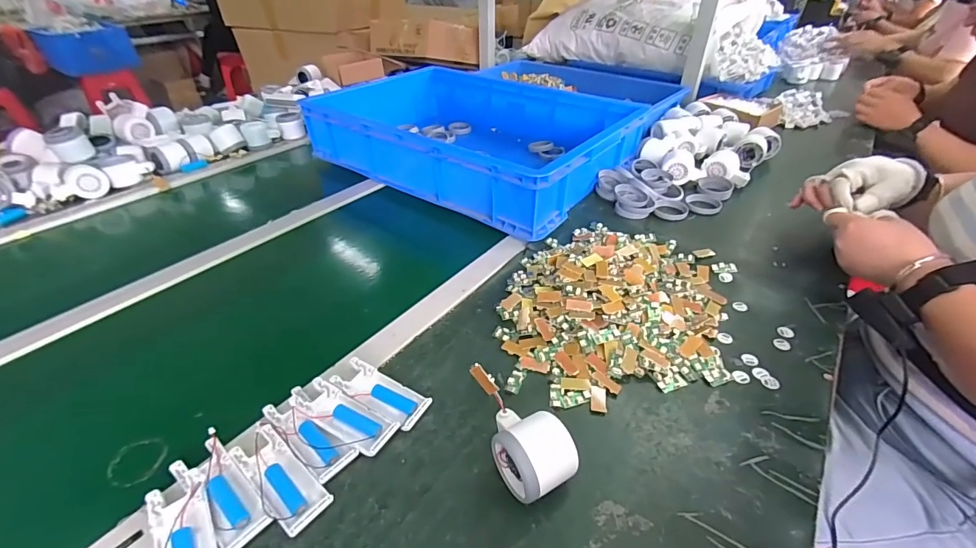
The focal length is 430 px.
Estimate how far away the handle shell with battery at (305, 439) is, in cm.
40.1
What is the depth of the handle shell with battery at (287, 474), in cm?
36.9
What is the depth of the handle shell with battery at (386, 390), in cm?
44.2
